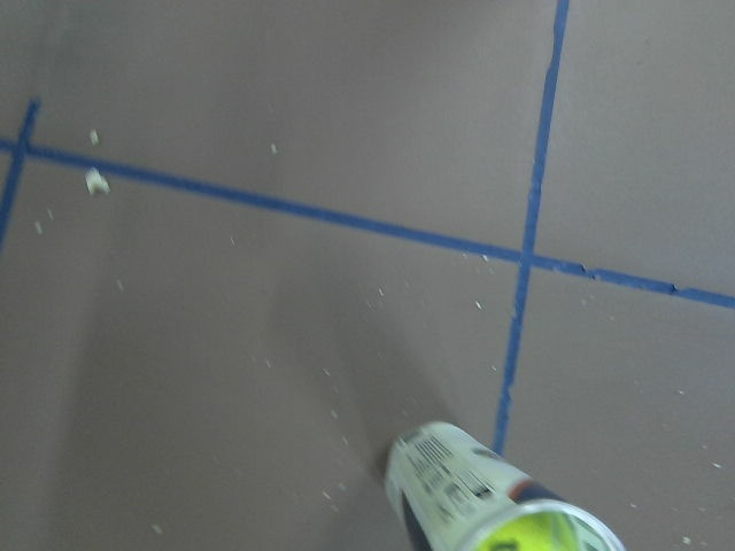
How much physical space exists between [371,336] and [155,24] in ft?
0.982

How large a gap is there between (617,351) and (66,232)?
1.435 feet

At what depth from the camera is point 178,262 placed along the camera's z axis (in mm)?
405

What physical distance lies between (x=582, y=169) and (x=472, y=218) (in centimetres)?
10.2

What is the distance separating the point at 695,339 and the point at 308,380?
31.4 centimetres

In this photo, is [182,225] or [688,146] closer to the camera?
[182,225]

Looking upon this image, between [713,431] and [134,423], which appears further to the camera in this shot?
[713,431]

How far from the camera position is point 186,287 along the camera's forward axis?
1.324ft

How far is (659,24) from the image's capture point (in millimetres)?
455

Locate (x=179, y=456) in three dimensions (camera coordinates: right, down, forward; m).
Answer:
(-0.138, 0.132, 0.393)

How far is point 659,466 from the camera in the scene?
420mm

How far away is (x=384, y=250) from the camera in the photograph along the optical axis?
418mm

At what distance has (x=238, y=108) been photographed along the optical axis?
0.419 m

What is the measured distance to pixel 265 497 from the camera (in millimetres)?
395

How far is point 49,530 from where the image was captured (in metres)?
0.381

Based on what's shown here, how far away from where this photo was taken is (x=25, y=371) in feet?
1.278

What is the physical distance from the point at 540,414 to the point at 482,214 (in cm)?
16.4

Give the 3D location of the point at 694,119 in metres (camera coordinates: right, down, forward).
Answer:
(0.276, -0.134, 0.449)

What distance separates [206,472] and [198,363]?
8.0cm

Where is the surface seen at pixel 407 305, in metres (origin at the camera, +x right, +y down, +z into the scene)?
(0.031, 0.022, 0.415)
